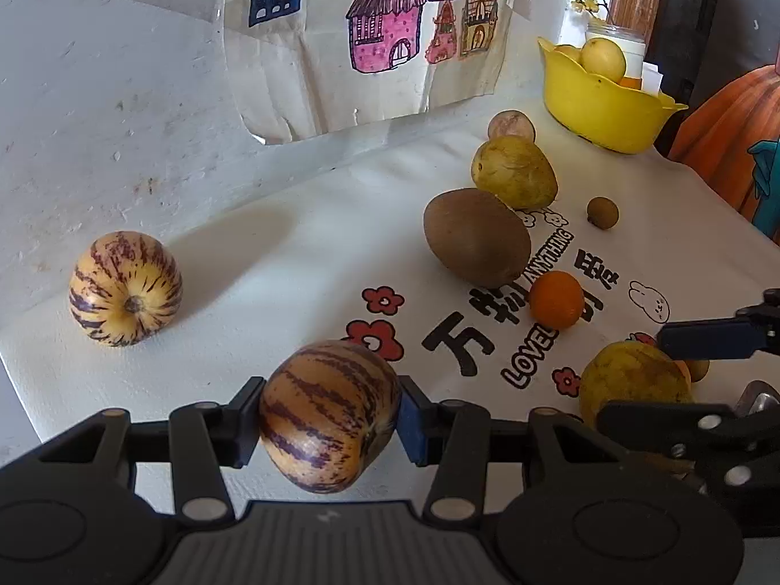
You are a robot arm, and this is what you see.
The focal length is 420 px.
### With only leftward moves allowed in the camera's view, which of the kiwi @ (472,232) or the striped cream-and-purple melon @ (329,404) should be moved to close the gap between them?
The kiwi

### If one person said the striped cream-and-purple melon @ (329,404) is left of the small brown fruit @ (602,211) and another said the small brown fruit @ (602,211) is left of the striped cream-and-purple melon @ (329,404), which claim would be wrong, the second claim or the first claim?
The second claim

### Towing the small brown fruit @ (602,211) and the striped cream-and-purple melon @ (329,404) away from the lens together, is the striped cream-and-purple melon @ (329,404) the trailing one?
Yes

### For someone opposite the camera, to bring the kiwi @ (472,232) closer to the small brown fruit @ (602,211), should I say move it to your right or left?
Left

### If a photographer sorted just the striped cream-and-purple melon @ (329,404) and the small brown fruit @ (602,211) into near and far layers, would the striped cream-and-purple melon @ (329,404) go in the foreground or the background?
The foreground

